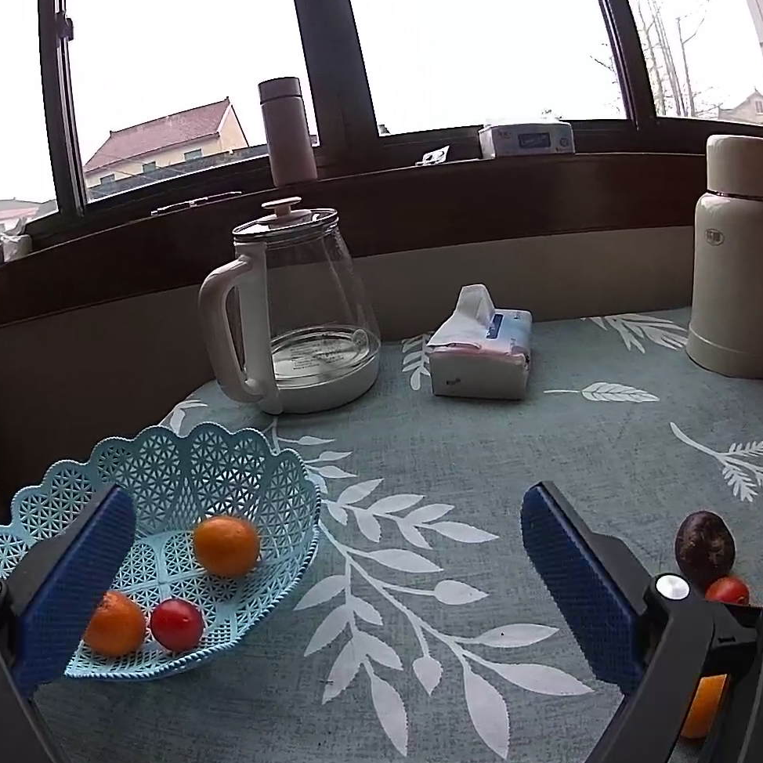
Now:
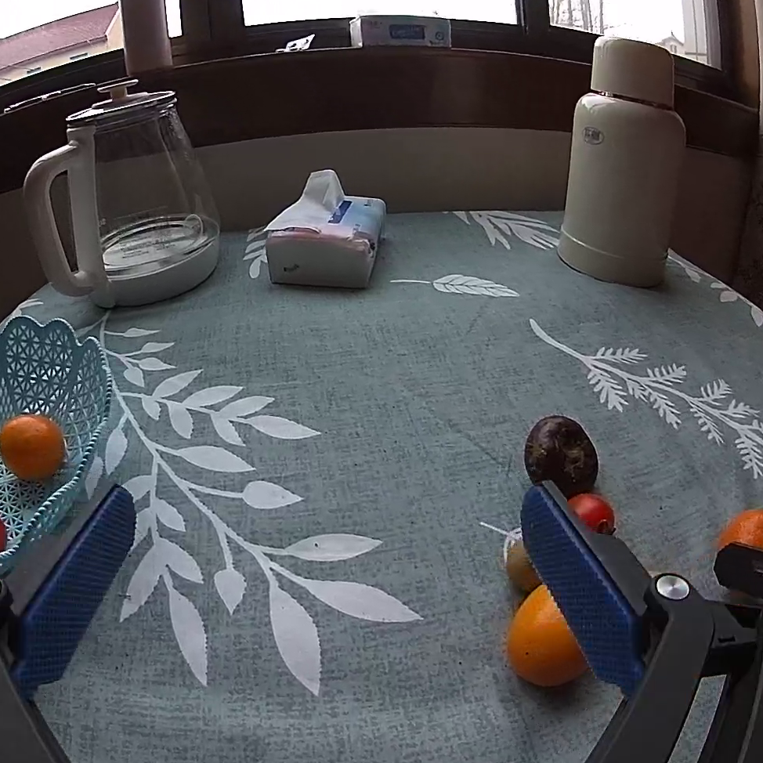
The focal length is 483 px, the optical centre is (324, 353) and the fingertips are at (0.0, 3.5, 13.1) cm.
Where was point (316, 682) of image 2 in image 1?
[505, 748]
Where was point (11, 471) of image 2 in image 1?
[201, 566]
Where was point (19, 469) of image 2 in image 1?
[213, 566]
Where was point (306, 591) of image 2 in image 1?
[495, 673]
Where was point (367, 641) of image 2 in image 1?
[548, 712]
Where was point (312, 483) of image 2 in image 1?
[495, 581]
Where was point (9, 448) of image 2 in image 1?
[205, 546]
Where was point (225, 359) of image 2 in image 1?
[403, 469]
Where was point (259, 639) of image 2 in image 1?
[456, 715]
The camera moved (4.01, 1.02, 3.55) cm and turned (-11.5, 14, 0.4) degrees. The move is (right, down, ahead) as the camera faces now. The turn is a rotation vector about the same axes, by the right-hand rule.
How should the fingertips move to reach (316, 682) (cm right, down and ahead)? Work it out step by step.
Same point in image 1: (505, 748)
Lens distortion: too large to triangulate
Depth by eye ≈ 15.0 cm
Right of the camera ≈ -0.3 cm
Down from the camera ≈ 12.3 cm
Offset = (right, down, depth) − fingertips = (-0.3, 12.3, 15.0) − (0.0, 3.5, 13.1) = (-0.3, 8.8, 1.9) cm
Would closing now pinch that exact spot? no
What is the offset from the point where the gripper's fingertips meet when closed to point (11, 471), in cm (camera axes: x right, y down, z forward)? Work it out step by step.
Same point in image 1: (201, 566)
Lens distortion: too large to triangulate
Depth by eye ≈ 22.2 cm
Right of the camera ≈ -17.4 cm
Down from the camera ≈ 6.5 cm
Offset = (right, down, depth) − fingertips = (-17.4, 6.5, 22.2) − (0.0, 3.5, 13.1) = (-17.4, 3.0, 9.1) cm
Would closing now pinch that exact spot? no
